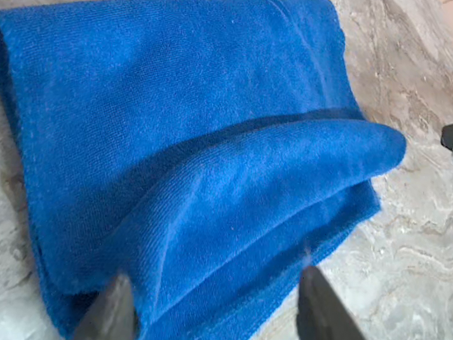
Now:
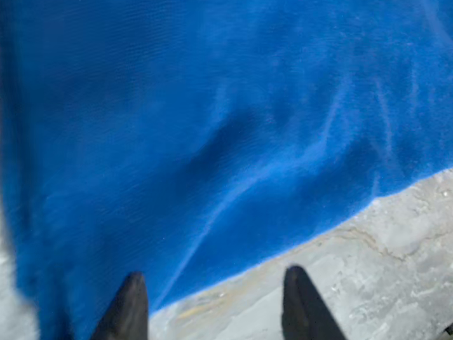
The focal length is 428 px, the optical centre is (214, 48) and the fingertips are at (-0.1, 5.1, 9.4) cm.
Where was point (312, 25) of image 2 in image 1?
[223, 121]
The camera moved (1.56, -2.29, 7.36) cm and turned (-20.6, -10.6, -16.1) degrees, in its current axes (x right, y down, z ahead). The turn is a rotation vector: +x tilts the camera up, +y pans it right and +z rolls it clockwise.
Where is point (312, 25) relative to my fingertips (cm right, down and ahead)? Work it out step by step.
Match in image 1: (223, 121)
Lens distortion: small, but non-square pixels can throw off triangulation
Depth by eye ≈ 17.3 cm
Right of the camera = (x − centre x) × depth ÷ focal length = (312 − 214) × 17.3 ÷ 428 = 4.0 cm
Down from the camera = (y − centre y) × depth ÷ focal length = (25 − 48) × 17.3 ÷ 428 = -0.9 cm
From the fingertips = (right, down, depth) − fingertips = (4.0, -0.9, 17.3) − (-0.1, 5.1, 9.4) = (4.1, -6.0, 7.9) cm
Is that point where the fingertips would close? no
